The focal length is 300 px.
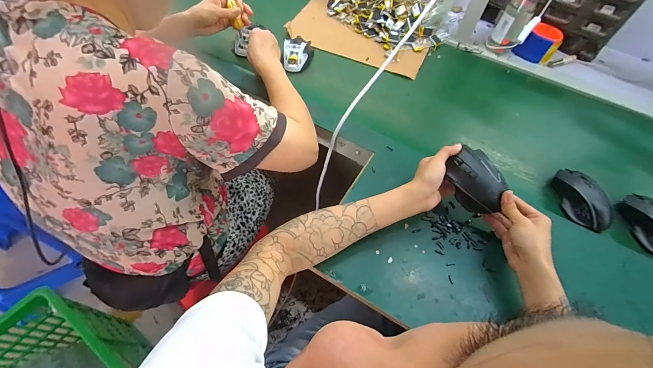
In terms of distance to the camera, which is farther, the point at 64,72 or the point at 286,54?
the point at 286,54

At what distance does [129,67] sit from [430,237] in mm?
463

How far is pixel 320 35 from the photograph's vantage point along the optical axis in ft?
2.675

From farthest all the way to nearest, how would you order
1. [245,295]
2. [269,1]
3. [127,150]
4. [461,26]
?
[269,1], [461,26], [127,150], [245,295]

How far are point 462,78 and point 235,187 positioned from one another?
626 mm

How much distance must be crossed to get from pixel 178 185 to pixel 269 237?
16.9cm

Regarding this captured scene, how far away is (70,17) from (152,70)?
103mm

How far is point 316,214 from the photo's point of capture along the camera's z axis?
439 millimetres

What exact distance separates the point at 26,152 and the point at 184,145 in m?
0.177

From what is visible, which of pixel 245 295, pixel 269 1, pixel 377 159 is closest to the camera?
pixel 245 295

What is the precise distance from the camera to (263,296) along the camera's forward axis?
0.318 metres

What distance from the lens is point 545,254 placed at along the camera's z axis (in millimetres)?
398

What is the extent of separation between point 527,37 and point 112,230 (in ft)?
3.200

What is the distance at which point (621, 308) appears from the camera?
1.816 feet

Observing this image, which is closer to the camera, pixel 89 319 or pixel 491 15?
pixel 89 319

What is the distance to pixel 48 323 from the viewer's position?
30.92 inches

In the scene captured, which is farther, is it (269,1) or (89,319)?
(269,1)

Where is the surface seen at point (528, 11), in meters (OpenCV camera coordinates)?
(0.497, -0.423, 0.745)

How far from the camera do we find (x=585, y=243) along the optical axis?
0.525 metres

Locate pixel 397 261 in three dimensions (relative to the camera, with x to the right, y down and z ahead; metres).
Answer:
(0.108, 0.117, 0.460)

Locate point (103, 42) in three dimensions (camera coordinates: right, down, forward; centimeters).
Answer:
(-24.2, -15.4, 32.9)

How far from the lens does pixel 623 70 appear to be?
75.5 centimetres

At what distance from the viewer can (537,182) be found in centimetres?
56.3
